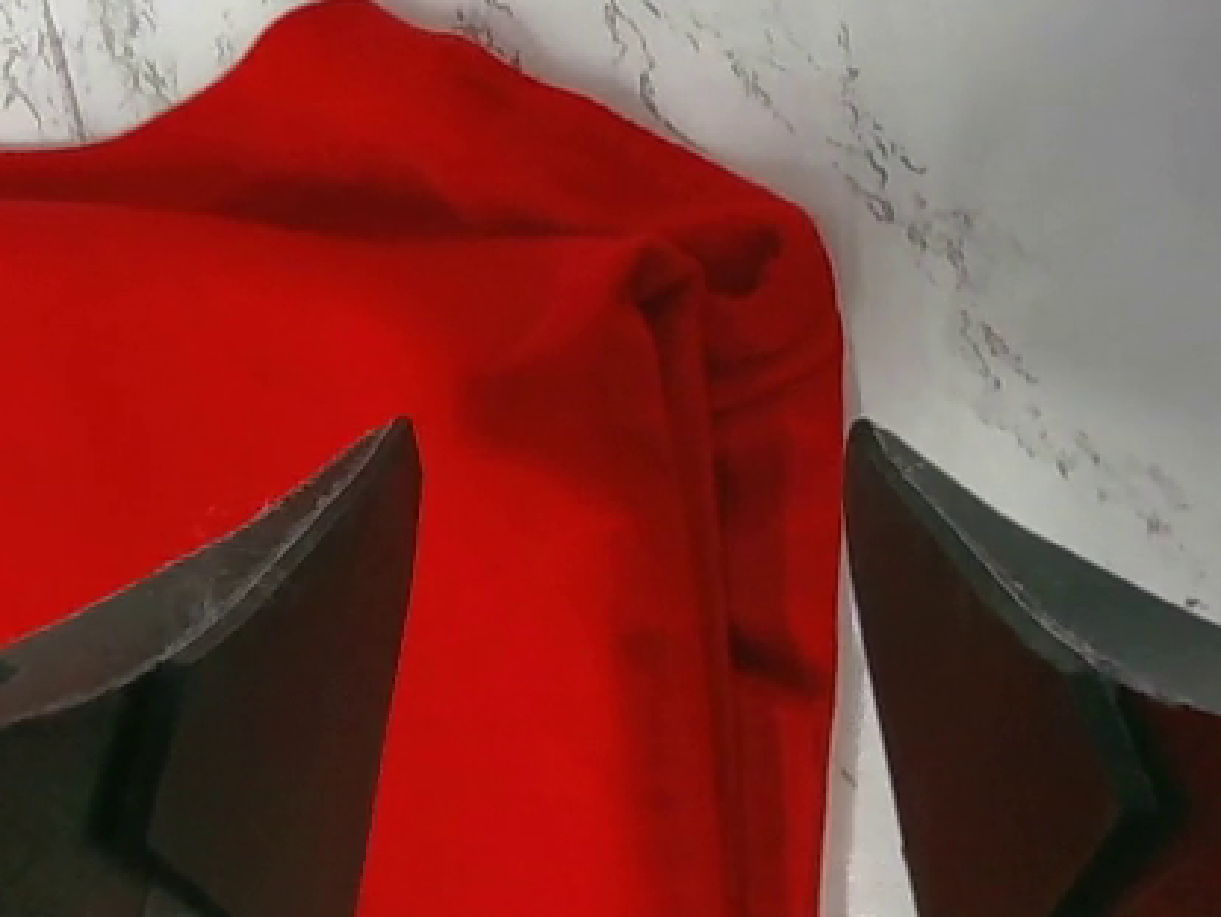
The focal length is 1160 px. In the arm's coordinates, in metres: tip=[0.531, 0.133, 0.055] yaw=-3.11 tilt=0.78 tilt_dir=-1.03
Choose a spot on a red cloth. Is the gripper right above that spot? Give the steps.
Red cloth: pixel (10, 375)
Going straight down, the gripper lands at: (708, 403)
Gap right in the image ≈ -0.152 m
Gap up in the image ≈ -0.012 m (measured parallel to the ground, though from here the point appears above the landing spot)
Image right, in the arm's axes = (cos(yaw), sin(yaw)) = (cos(-3.11), sin(-3.11)) = (-1.000, -0.032)
Image up, in the arm's axes = (-sin(yaw), cos(yaw)) = (0.032, -1.000)
Move = gap right · image right + gap up · image up = -0.152 · (-1.000, -0.032) + (-0.012) · (0.032, -1.000) = (0.152, 0.017) m
Target = tip + move = (0.531, 0.133) + (0.152, 0.017) = (0.683, 0.150) m
Length of the move = √(0.152² + 0.017²) = 0.153 m
Lined up (within 0.02 m)? 0.153 ≥ 0.02, so no
